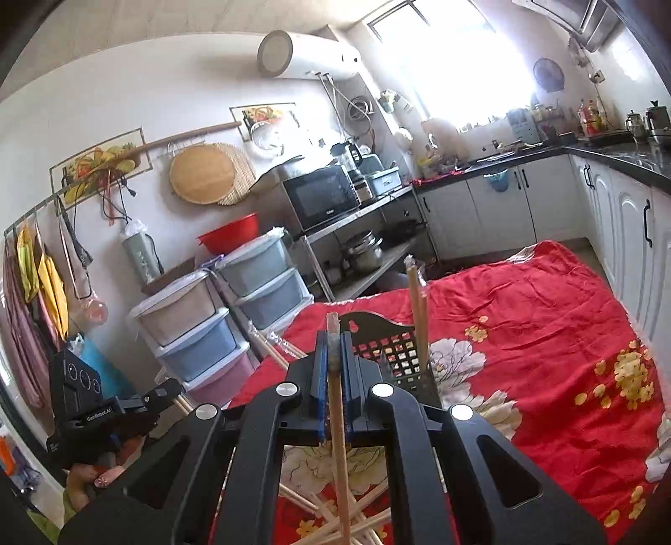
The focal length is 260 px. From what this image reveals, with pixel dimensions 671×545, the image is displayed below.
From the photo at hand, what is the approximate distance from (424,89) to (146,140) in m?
2.344

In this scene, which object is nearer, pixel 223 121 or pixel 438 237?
pixel 223 121

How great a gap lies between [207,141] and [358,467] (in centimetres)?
157.1

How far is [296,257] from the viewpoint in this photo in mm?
1279

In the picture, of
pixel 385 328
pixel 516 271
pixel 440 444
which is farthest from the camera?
pixel 516 271

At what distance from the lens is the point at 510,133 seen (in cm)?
151.0

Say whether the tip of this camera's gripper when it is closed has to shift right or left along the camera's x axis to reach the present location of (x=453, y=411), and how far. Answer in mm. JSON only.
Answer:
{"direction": "right", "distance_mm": 37}

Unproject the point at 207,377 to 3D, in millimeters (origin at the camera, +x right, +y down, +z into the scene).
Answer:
(-462, 372, 815)

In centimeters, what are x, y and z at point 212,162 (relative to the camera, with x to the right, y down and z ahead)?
(-65.2, -61.4, 118.6)

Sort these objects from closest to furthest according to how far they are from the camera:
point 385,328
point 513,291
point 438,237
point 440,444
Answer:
point 440,444, point 385,328, point 513,291, point 438,237

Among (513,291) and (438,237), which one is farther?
(438,237)

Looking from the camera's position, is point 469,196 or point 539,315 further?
point 469,196

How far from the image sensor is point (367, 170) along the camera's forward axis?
1793 millimetres

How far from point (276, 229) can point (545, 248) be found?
96.0 centimetres

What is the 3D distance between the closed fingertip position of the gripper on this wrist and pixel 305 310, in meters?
0.698

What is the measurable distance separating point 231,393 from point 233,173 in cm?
110.8

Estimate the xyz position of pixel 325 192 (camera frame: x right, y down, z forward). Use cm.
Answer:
(-3.7, -41.4, 123.3)

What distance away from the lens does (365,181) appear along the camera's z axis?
1.480 metres

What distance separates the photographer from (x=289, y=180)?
1.120m

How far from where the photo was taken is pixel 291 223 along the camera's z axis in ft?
3.858

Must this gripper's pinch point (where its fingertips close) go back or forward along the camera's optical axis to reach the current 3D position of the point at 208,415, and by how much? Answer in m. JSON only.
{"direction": "back", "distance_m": 0.067}

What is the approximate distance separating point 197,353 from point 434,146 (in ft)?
6.888

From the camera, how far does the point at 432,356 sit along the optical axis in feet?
1.267

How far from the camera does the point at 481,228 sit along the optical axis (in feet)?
5.441

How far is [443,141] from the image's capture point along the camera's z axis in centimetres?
191.5

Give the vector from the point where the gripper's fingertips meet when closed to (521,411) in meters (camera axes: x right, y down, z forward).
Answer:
(0.210, 0.116, 0.071)

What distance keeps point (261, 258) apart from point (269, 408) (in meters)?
0.976
